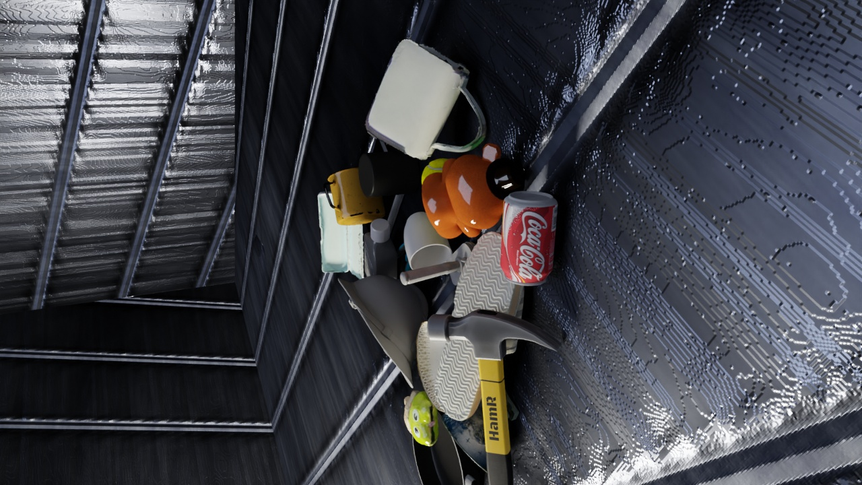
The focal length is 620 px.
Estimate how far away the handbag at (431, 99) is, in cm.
90.2
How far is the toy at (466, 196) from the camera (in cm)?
82.8
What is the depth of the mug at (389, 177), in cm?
111.6
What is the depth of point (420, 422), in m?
1.03
